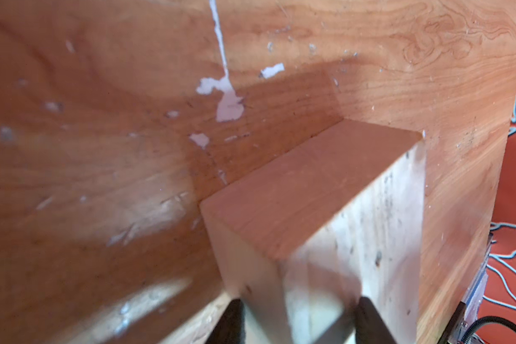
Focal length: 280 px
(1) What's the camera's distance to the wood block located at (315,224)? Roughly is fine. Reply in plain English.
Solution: The camera's distance to the wood block located at (315,224) comes out to 72mm.
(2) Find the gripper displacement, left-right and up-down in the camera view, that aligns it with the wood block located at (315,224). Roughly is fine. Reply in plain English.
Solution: The end effector points straight at the wood block located at (315,224) after shifting 4mm right and 40mm up.
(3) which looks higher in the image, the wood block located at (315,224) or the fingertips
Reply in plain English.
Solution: The wood block located at (315,224) is higher in the image.
